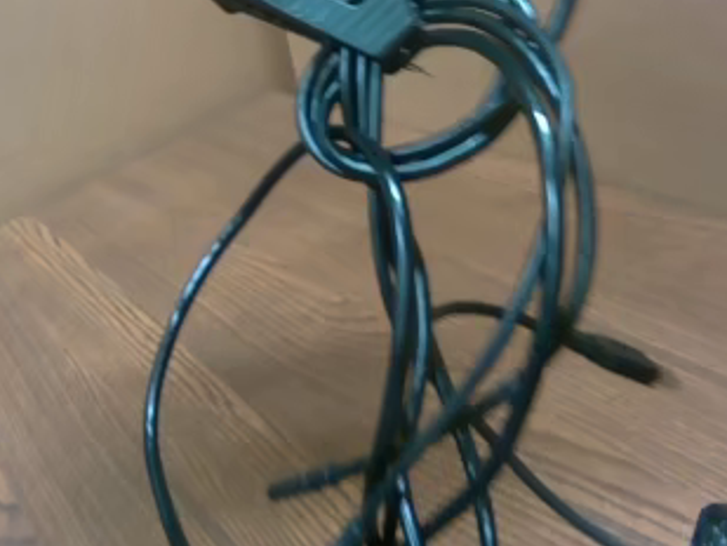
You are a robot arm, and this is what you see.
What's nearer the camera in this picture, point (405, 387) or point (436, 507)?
Out of point (405, 387) and point (436, 507), closest to the camera is point (405, 387).
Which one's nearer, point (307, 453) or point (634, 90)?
Looking at point (307, 453) and point (634, 90), the camera sits closer to point (307, 453).
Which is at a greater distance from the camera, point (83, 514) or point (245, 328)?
Looking at point (83, 514) and point (245, 328), the one further back is point (245, 328).
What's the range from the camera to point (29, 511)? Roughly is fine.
The distance from the camera to point (29, 511) comes out to 49 centimetres.
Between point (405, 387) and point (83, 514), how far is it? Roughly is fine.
The distance separating point (83, 514) and point (405, 387) is roughly 37 centimetres.
